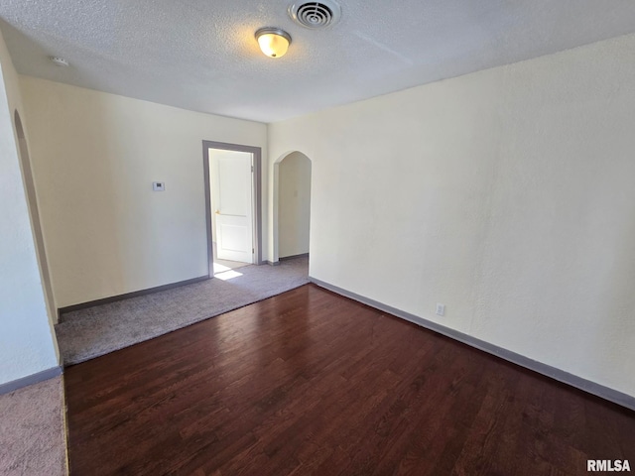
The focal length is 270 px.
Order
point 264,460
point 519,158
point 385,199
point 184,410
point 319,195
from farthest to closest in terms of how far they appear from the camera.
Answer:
point 319,195 > point 385,199 > point 519,158 > point 184,410 > point 264,460

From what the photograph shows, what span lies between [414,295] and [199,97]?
10.7 ft

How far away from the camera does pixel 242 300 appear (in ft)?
11.2

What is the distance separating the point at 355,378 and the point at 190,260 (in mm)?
2899

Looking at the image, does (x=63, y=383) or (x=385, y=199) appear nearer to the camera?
(x=63, y=383)

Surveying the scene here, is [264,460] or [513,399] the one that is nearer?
[264,460]

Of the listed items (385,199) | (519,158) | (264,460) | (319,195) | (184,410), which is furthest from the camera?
(319,195)

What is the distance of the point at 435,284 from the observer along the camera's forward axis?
108 inches

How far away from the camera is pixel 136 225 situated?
11.0 feet

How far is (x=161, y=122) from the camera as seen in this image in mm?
3367

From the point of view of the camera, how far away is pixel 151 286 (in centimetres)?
358

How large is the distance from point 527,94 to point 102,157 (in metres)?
4.14

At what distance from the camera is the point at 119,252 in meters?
3.26

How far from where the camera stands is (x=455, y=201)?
8.25 ft

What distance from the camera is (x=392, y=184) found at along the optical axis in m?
2.96

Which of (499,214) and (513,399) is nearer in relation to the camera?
(513,399)

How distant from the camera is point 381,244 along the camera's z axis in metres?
3.15

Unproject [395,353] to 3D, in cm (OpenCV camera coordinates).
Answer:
(70, 105, 243)

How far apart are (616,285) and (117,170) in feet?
15.4

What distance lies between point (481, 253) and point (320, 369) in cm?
173

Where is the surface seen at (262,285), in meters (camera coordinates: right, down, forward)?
(-0.81, 0.70, 3.96)

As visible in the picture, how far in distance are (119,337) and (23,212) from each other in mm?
1350

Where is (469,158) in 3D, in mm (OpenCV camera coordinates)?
(1357, -712, 2391)
